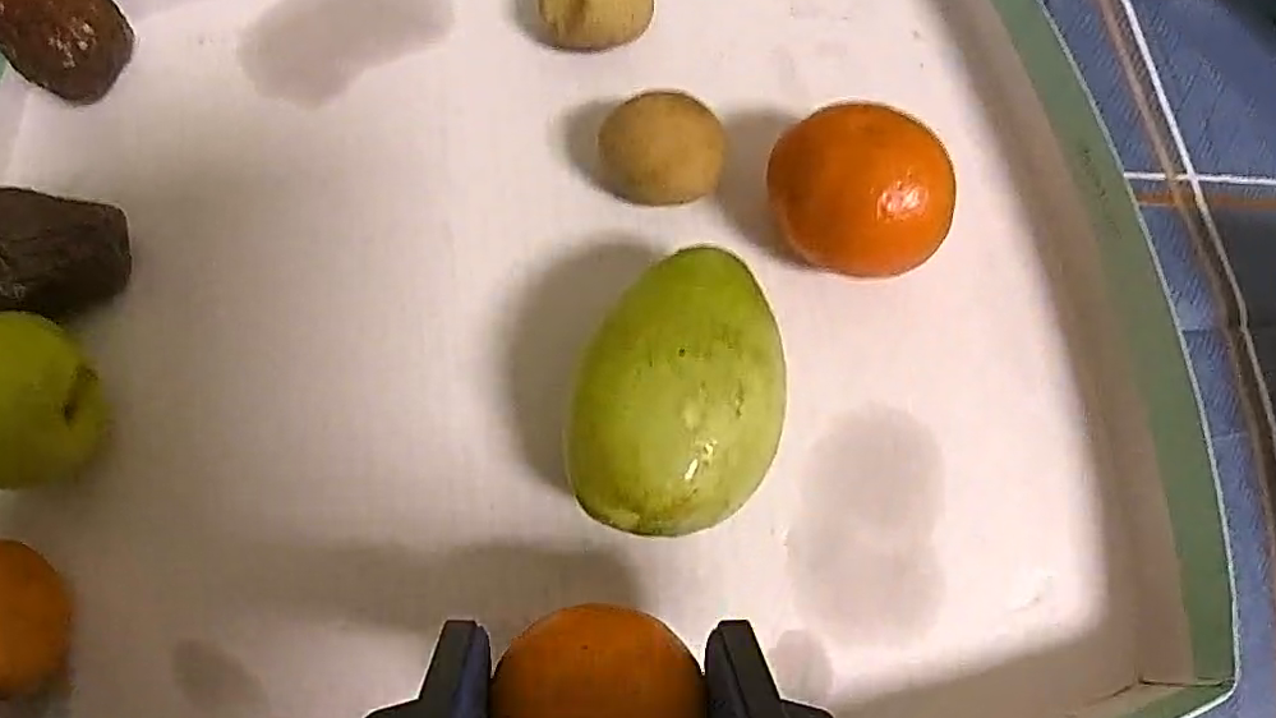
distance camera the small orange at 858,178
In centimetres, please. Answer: 13.4cm
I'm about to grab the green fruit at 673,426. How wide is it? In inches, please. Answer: 1.3in
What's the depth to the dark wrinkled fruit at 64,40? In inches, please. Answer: 6.0in
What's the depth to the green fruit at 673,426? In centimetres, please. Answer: 12.1cm
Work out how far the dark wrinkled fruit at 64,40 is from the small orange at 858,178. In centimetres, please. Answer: 19.9cm
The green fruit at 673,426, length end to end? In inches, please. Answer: 2.0in
